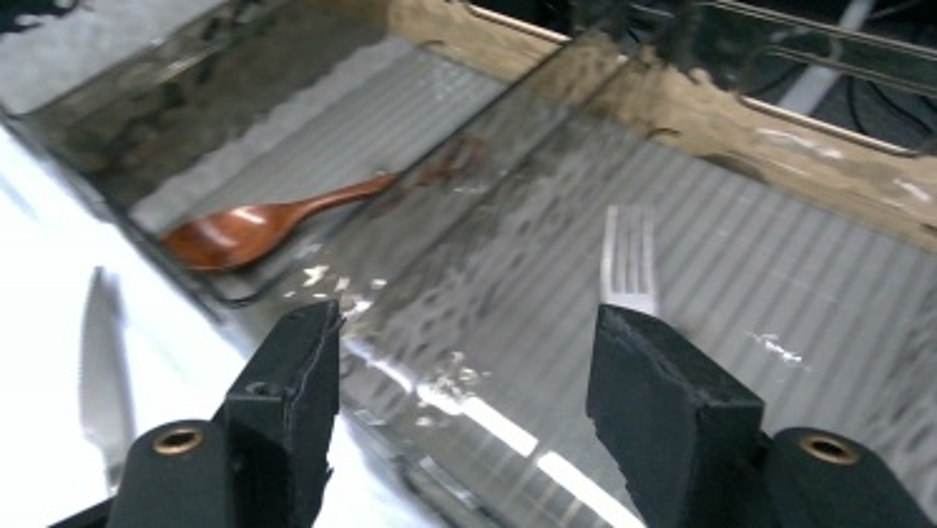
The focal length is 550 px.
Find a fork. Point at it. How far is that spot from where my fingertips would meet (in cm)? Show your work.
Where the fingertips would meet: at (454, 333), depth ~ 11.2 cm
Fork: at (631, 265), depth ~ 26.3 cm
Forward = object depth - fingertip depth = 26.3 - 11.2 = 15.1 cm
Right of the fingertips ~ 9.8 cm
Down from the fingertips ~ -2.4 cm
Total distance = sqrt(forward**2 + right**2 + down**2) = sqrt(15.1**2 + 9.8**2 + (-2.4)**2) = 18.2 cm
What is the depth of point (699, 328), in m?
0.24
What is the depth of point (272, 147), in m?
0.35
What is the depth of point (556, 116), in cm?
28.2
